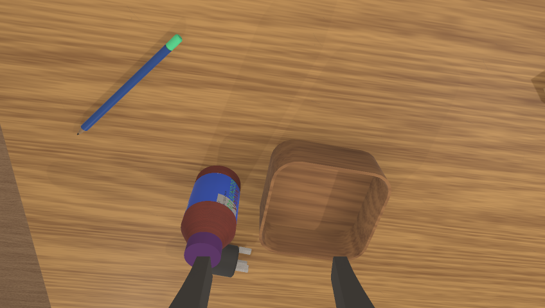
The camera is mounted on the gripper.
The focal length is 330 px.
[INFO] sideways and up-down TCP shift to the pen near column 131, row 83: 13 centimetres to the left, 1 centimetre up
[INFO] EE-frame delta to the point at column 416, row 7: 12 centimetres to the right, 7 centimetres up, 22 centimetres forward
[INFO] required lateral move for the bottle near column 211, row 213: left
